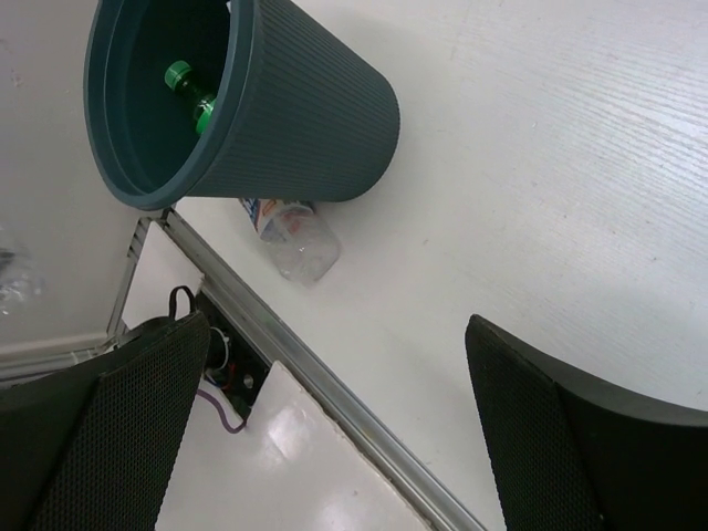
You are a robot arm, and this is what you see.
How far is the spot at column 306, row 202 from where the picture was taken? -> 55.1 centimeters
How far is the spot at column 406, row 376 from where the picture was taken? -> 48.0 centimeters
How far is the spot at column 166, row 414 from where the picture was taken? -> 11.7 centimeters
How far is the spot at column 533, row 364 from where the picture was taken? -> 9.9 centimeters
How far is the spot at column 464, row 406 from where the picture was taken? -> 44.0 centimeters
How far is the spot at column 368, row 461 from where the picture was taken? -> 50.4 centimeters
